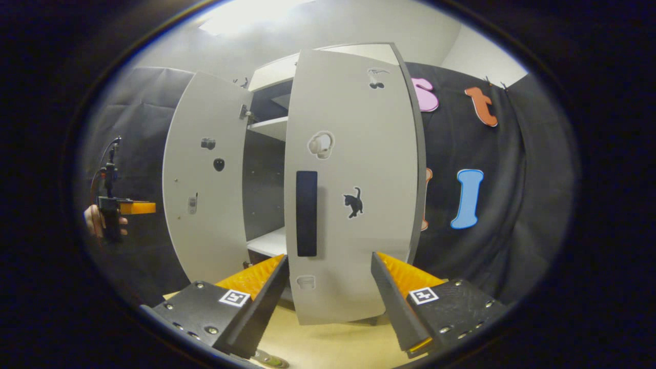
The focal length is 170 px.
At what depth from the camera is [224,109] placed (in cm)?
34.3

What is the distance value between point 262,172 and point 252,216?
0.177 m

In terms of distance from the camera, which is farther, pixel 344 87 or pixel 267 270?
pixel 344 87

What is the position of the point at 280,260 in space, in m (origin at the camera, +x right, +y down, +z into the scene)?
(-0.044, 0.075, 0.132)

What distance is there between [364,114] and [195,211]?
0.443 m

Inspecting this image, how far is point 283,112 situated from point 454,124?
0.767 m

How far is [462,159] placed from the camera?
1.699ft

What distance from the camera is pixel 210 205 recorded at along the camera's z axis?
347 mm

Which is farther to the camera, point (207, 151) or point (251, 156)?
point (251, 156)

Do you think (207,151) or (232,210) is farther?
(232,210)

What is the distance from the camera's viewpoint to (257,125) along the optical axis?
45.0cm

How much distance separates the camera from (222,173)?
1.256 feet

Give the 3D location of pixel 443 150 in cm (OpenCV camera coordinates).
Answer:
(47.9, -18.0, 54.6)

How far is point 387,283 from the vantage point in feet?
0.312

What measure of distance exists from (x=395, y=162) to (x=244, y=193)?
446 millimetres

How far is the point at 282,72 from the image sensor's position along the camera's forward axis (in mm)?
399

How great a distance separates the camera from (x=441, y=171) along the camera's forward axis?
0.560 meters

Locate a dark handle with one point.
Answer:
(306, 212)
